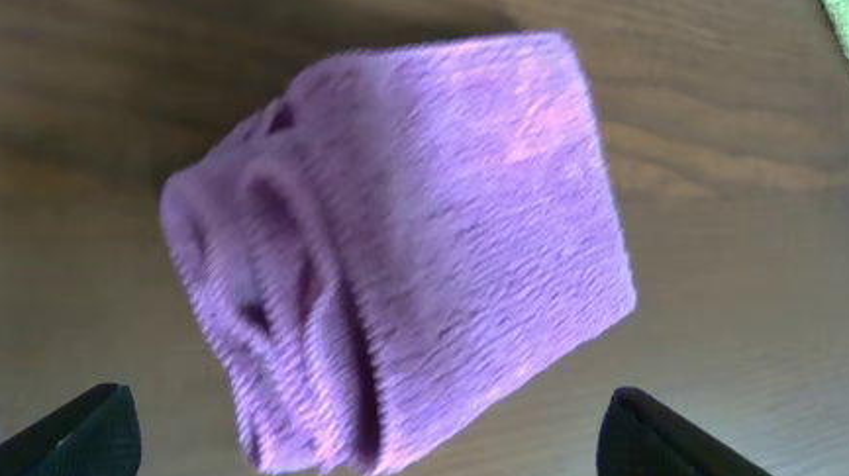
(1) Robot self-check: advance 10 centimeters in gripper direction; still short of the cloth at (391, 224)? Write 1 for yes and 0 for no.
Solution: 0
(2) Work out how far left or right the cloth at (391, 224) is from the claw. In cm, please. Tell me briefly.
Solution: The lateral offset of the cloth at (391, 224) from the gripper fingertips is 0.7 centimeters right.
